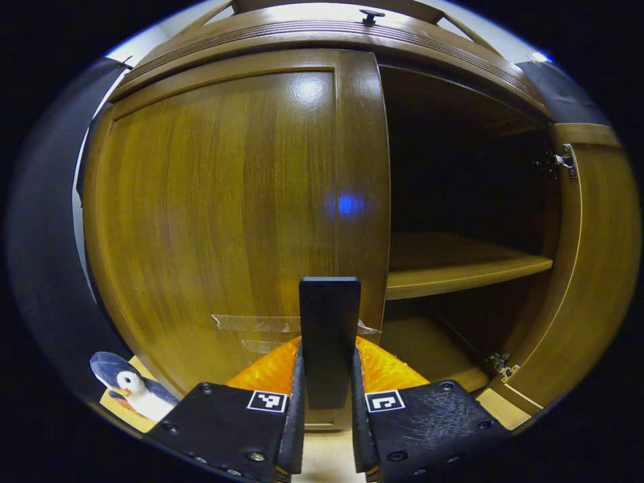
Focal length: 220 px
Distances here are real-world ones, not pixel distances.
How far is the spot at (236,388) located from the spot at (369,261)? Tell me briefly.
About 10.7 cm.
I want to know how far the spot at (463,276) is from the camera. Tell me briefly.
About 14.2 cm.
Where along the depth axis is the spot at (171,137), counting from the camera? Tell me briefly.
The camera is 10.5 cm from the spot at (171,137).
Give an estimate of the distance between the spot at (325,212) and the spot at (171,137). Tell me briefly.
~12.6 cm
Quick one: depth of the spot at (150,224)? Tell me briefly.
I'd say 11.8 cm.
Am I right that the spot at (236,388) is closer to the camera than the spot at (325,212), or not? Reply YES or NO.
YES
